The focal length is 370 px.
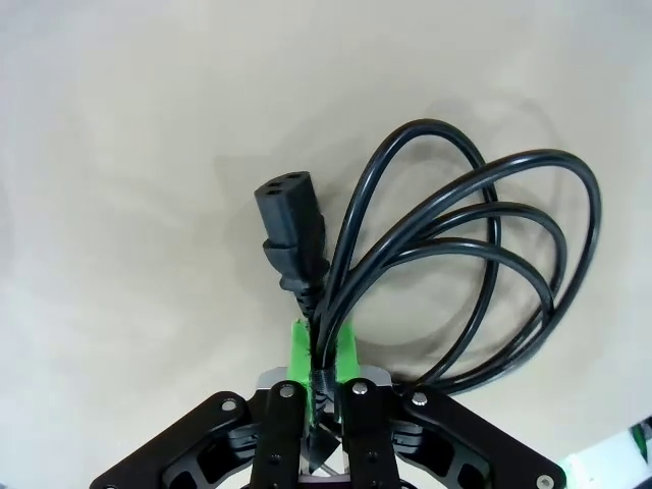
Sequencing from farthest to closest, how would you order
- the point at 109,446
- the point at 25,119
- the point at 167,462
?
the point at 109,446
the point at 25,119
the point at 167,462

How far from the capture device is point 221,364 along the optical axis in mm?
176

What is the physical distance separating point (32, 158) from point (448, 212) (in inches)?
7.43

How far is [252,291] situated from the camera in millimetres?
161

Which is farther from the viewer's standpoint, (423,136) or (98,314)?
(98,314)

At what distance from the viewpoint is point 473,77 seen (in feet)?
0.430

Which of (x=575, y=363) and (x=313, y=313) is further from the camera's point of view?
(x=575, y=363)

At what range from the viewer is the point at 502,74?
131 millimetres

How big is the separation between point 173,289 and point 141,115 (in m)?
0.078

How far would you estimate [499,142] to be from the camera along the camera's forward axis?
0.142 meters

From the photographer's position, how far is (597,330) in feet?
0.633

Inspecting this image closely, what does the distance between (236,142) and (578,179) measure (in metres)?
0.162

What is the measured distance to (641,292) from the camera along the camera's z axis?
186 millimetres

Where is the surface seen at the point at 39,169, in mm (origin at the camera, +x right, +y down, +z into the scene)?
(-130, -38, 130)

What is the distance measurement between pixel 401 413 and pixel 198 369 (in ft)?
0.387

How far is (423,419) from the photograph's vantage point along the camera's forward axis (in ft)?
0.306

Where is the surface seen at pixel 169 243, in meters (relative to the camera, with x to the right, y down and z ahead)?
(-0.066, -0.003, 0.149)

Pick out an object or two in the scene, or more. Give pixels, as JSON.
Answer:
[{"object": "power cable", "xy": [317, 286]}, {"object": "power cord", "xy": [479, 218]}]
